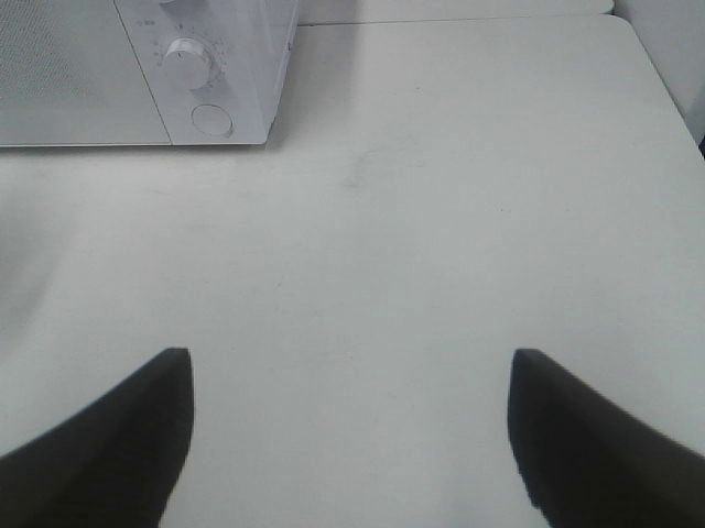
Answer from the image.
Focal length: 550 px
- camera depth of the spot at (226, 502): 0.34 m
- the spot at (356, 446) depth (from camera): 0.35 m
- nearest pick (the spot at (181, 452), the spot at (426, 63)): the spot at (181, 452)
- the spot at (88, 319) depth: 0.43 m
- the spot at (280, 509) vs the spot at (531, 433) farther: the spot at (280, 509)
